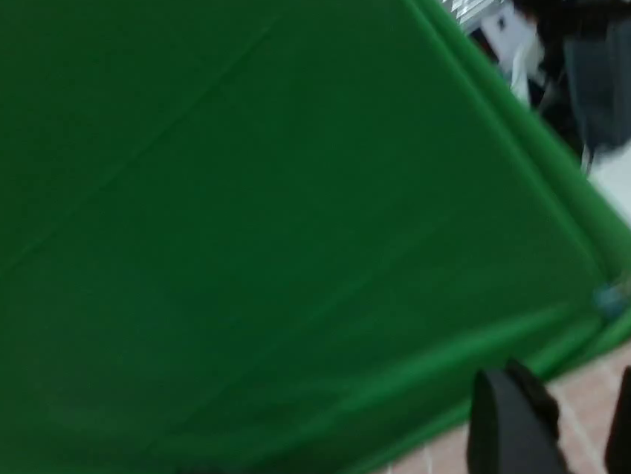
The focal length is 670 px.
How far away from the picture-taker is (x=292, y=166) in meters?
0.63

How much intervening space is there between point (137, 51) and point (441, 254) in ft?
1.09

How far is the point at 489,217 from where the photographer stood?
0.63 metres

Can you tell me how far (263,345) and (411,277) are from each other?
16.7cm

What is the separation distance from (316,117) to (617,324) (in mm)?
334

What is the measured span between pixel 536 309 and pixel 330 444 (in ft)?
0.82

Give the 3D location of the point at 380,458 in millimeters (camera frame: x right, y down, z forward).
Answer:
(67, 229, 698)

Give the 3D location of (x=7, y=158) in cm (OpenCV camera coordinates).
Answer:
(-28.4, -7.2, 62.3)

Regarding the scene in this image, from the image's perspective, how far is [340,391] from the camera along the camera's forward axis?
69.3 cm

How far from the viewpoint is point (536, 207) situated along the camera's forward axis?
0.62 m

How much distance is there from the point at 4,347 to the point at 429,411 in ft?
1.47

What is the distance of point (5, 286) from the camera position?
684mm

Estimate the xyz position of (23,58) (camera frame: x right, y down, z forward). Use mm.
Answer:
(-251, -154, 583)

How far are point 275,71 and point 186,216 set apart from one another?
164 mm

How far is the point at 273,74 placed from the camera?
0.59 metres

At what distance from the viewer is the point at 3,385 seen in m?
0.73

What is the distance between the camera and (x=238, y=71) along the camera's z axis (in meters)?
0.59

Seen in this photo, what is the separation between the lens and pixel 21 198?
2.101ft
